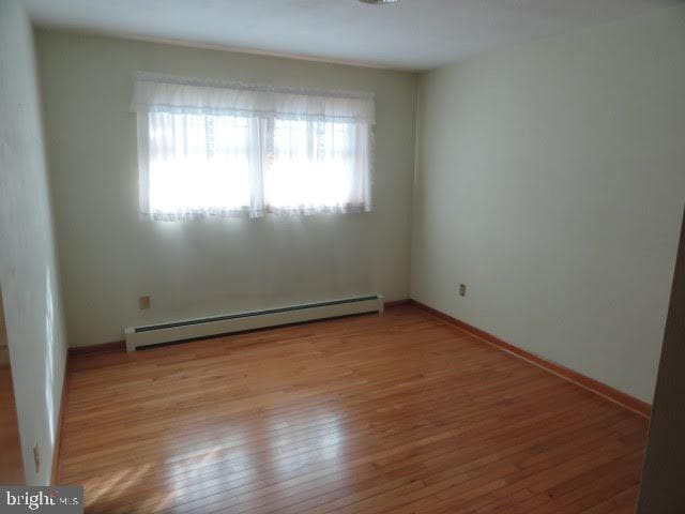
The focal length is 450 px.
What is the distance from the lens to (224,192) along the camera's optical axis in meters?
3.65

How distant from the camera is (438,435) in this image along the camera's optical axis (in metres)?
2.46

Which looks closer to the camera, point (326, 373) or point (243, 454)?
point (243, 454)

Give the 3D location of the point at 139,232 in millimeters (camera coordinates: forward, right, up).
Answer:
(3512, -1581, 188)

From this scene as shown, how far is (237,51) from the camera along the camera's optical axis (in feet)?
11.7

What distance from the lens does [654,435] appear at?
86 centimetres

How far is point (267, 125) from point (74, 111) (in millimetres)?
1381

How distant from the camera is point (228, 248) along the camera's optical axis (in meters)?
3.82

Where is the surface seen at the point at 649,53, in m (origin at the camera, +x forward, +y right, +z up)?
(2.54, 1.73, 1.15)

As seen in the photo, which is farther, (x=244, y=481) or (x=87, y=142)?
(x=87, y=142)

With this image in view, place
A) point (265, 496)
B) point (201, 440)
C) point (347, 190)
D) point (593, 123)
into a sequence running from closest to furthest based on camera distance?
point (265, 496)
point (201, 440)
point (593, 123)
point (347, 190)

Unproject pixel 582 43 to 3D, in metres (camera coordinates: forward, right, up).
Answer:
(2.88, 1.53, 1.36)

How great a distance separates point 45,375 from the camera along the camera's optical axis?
81.9 inches

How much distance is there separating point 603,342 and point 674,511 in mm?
2367

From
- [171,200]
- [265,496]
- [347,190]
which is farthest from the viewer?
[347,190]

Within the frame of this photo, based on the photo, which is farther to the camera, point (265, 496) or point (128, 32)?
point (128, 32)

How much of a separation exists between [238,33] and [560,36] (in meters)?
2.16

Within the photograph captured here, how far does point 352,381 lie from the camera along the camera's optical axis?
10.1 ft

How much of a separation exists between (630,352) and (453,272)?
1663 mm

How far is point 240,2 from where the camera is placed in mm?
2455

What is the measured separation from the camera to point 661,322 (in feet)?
8.49

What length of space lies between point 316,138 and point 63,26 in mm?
1931

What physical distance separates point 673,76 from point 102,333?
13.6ft
